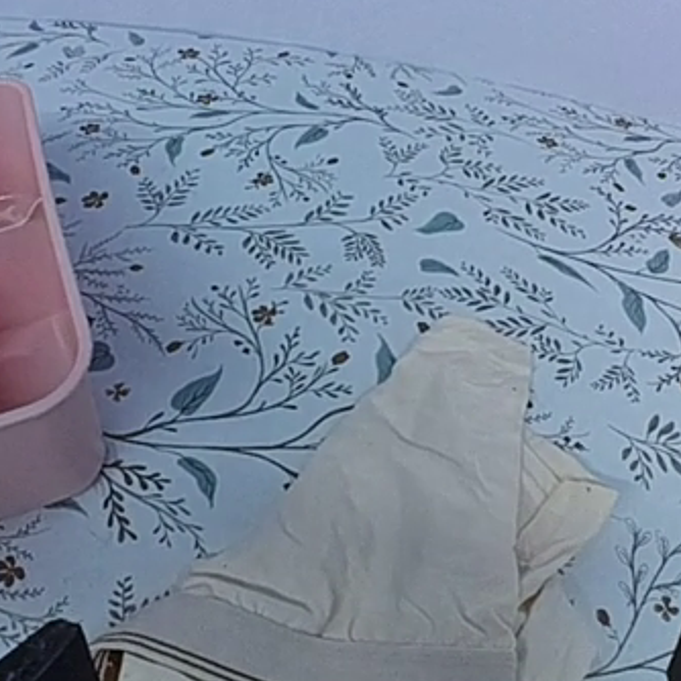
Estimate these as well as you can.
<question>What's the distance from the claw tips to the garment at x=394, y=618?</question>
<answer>~16.6 cm</answer>
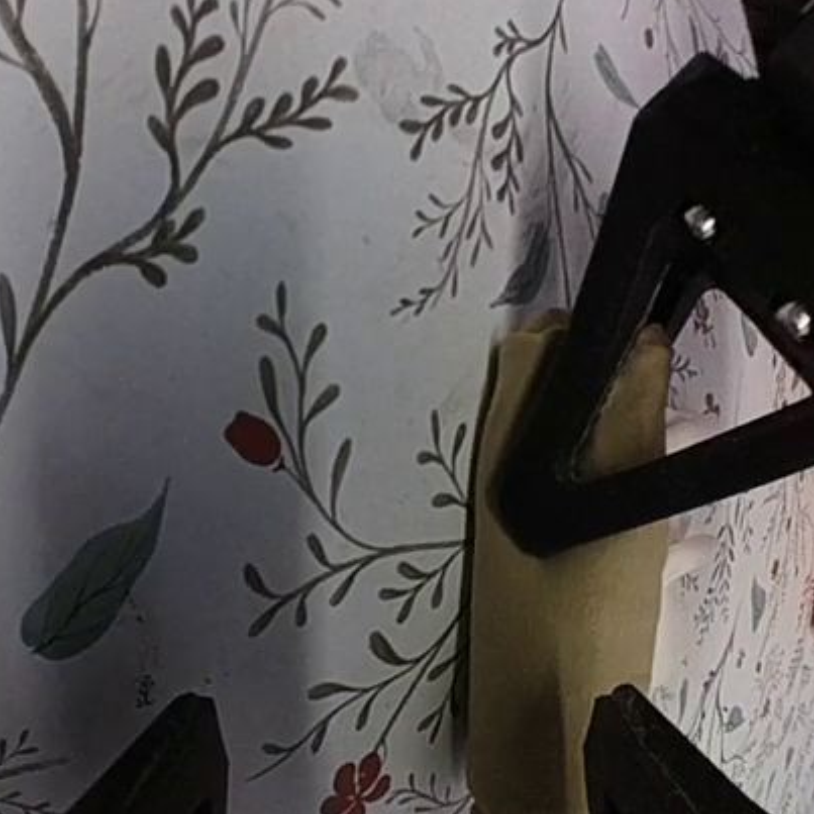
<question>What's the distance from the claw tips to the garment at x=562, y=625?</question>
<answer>~3.7 cm</answer>
